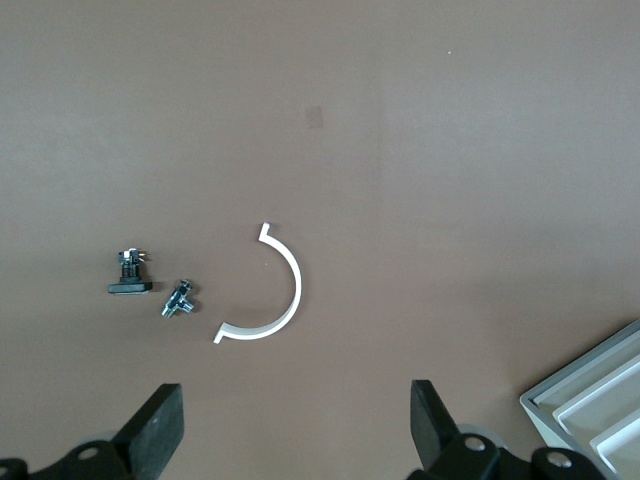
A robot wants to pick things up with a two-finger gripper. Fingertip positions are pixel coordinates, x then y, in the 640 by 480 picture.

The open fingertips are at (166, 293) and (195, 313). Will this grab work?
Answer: Yes

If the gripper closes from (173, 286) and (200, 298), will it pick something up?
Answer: Yes

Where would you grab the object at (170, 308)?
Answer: [[166, 291], [200, 308]]

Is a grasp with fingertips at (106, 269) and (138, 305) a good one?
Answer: Yes

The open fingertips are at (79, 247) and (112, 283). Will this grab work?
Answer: No

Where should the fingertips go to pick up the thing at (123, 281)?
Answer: [[120, 245], [147, 297]]

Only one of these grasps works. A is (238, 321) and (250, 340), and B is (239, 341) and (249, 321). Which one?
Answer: B

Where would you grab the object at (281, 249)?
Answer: [[284, 300], [303, 307]]

